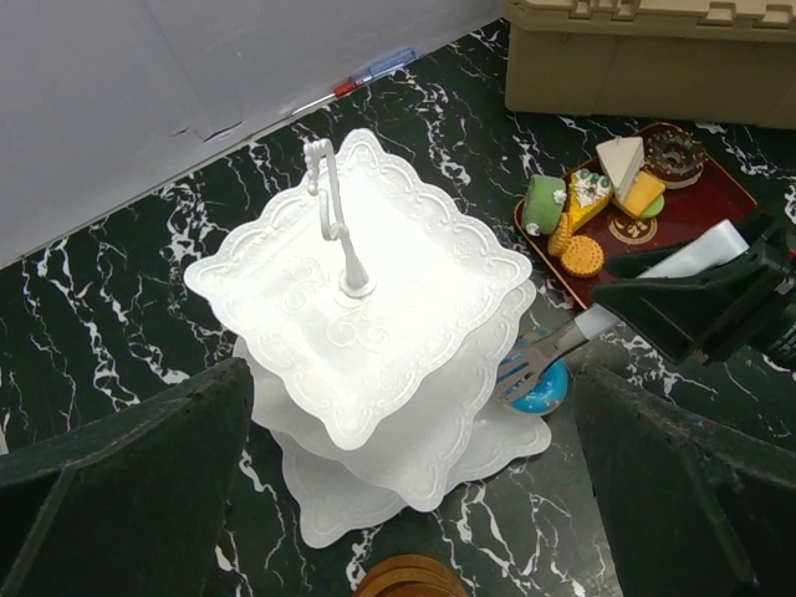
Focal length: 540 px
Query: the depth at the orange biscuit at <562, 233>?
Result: The depth is 56.0 centimetres.
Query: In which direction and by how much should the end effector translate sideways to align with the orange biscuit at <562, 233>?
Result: I'd say 15.2 centimetres to the right.
